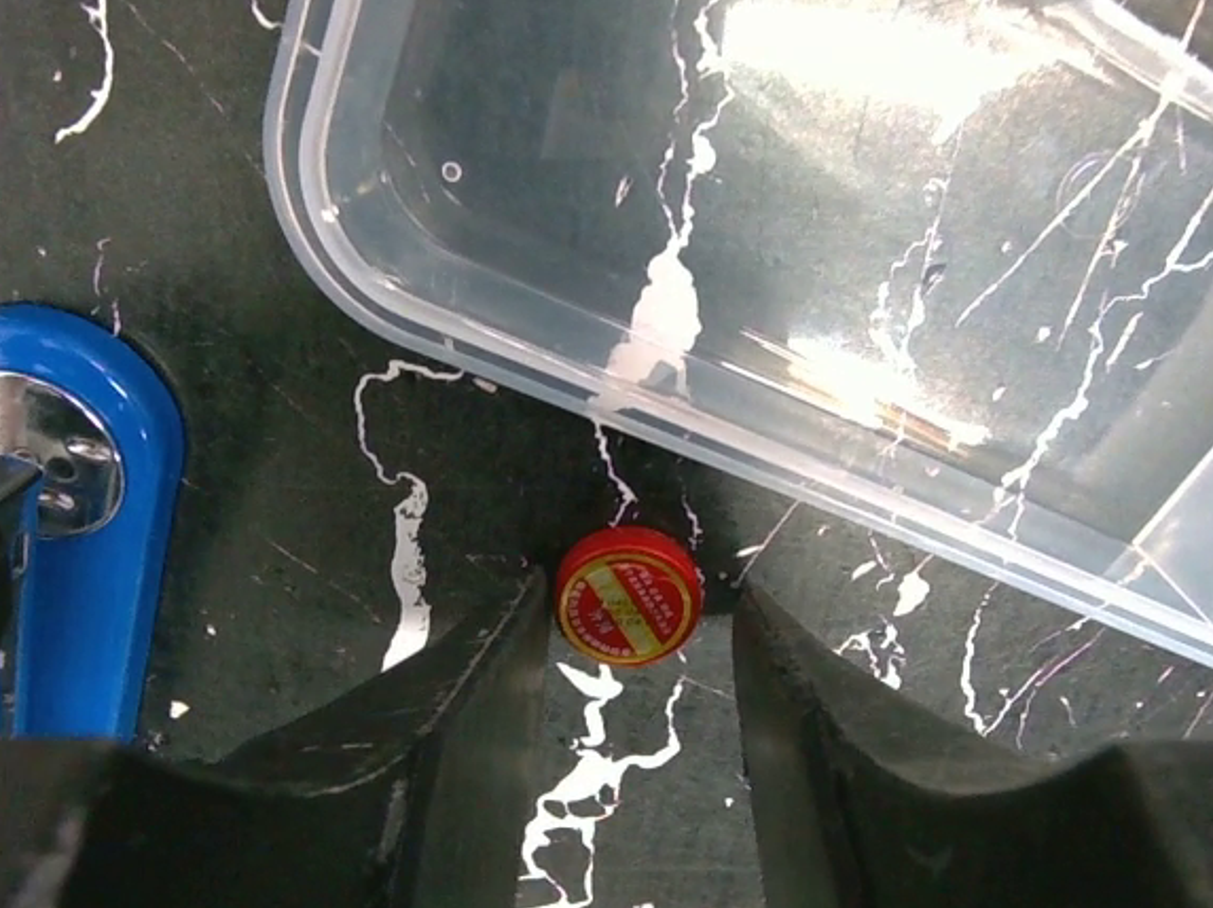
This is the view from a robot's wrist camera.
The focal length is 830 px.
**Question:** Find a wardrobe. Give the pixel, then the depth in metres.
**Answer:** wardrobe not found

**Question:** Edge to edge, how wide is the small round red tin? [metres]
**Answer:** 0.025 m

